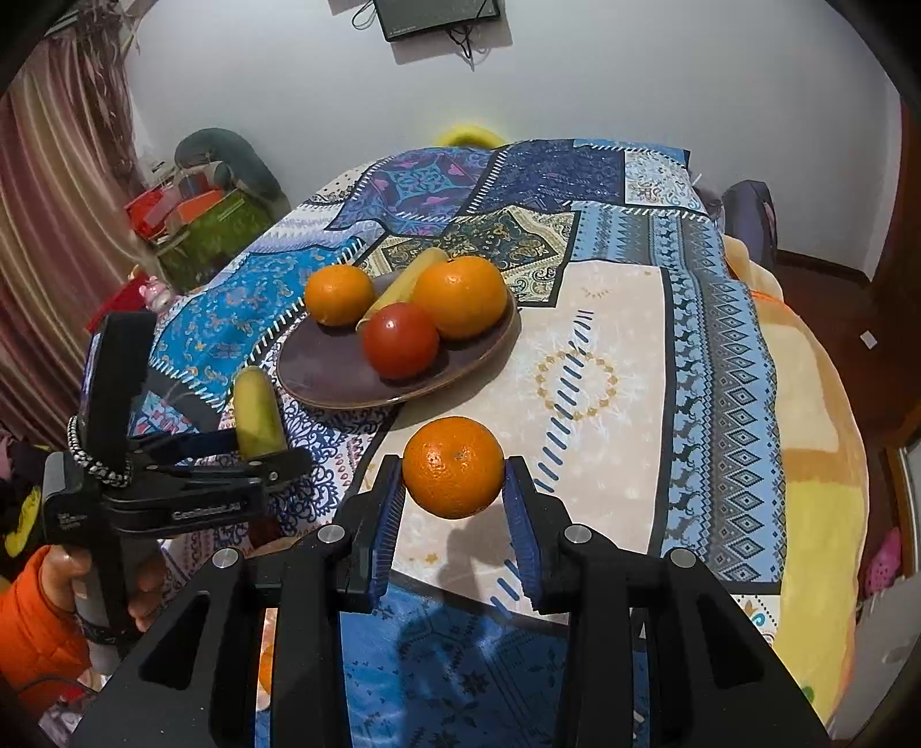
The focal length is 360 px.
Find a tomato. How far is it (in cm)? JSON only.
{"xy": [401, 336], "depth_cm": 21.1}
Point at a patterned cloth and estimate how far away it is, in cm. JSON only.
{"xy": [634, 390], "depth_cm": 20.0}
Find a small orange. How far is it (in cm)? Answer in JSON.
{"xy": [340, 292], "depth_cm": 28.0}
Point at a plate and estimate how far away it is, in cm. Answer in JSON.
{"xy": [324, 370], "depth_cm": 26.7}
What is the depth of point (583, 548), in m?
0.069
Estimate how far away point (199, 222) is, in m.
1.077
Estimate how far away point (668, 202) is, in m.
0.334
